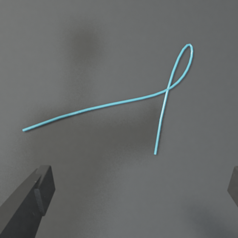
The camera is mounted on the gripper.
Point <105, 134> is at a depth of 9.8 inches.
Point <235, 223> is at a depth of 11.3 inches.
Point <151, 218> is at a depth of 10.3 inches.
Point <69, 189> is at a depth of 9.4 inches.
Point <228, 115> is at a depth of 11.2 inches.
